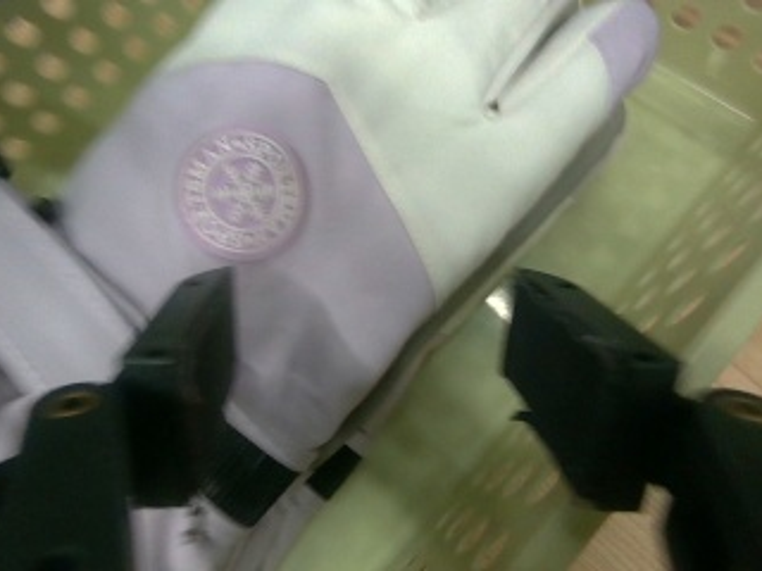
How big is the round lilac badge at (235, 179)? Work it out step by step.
Actual size ≈ 2.5 cm
Edges: (220, 133), (260, 253)
Apparent size = √((260 − 220)² + (253 − 133)²) = 126 px
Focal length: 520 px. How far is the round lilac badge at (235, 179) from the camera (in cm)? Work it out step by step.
Depth = focal length × actual size / apparent size = 520 × 2.5 / 126 = 10.3 cm
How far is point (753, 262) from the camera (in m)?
0.090
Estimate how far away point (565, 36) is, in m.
0.113
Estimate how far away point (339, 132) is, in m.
0.105
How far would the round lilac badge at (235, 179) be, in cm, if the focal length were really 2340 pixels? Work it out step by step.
Depth = focal length × actual size / apparent size = 2340 × 2.5 / 126 = 46.4 cm
